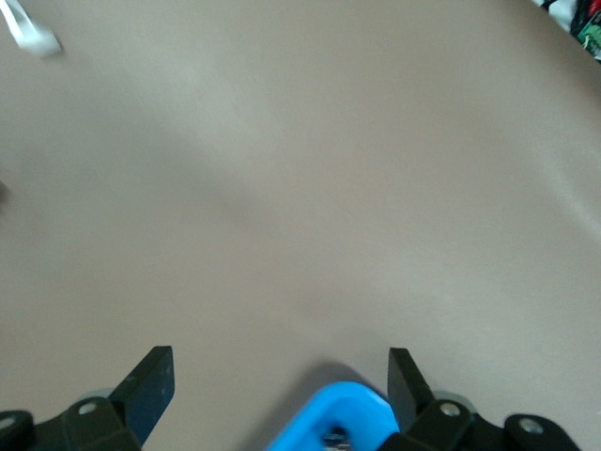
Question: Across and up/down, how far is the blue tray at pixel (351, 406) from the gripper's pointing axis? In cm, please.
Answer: 5.9 cm right and 13.7 cm down.

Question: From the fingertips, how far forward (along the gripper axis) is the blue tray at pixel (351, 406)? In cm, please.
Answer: 19.7 cm.

